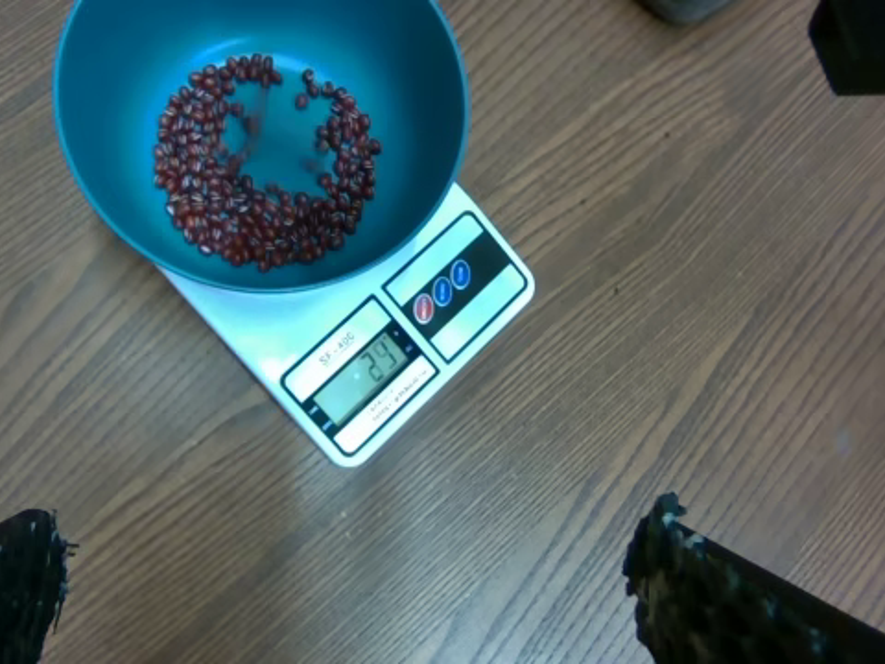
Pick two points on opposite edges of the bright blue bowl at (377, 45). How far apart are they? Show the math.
Physical span ≈ 16.0 cm
Edges: (63, 145), (465, 145)
Span in the image = 465 - 63 = 402 px
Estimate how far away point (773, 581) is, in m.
0.071
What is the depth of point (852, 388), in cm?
37.2
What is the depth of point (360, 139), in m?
0.305
